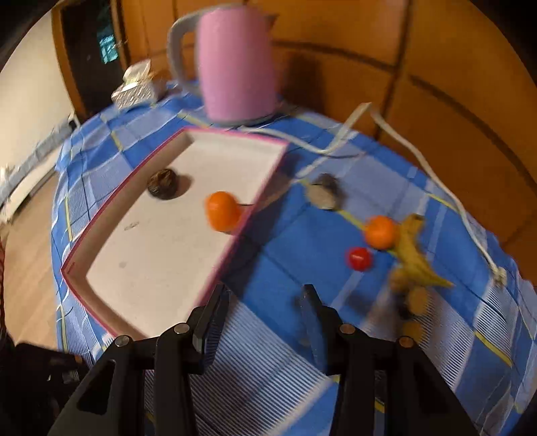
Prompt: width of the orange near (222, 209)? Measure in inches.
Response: 1.3 inches

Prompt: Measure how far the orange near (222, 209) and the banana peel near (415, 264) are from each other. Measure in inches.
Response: 8.0 inches

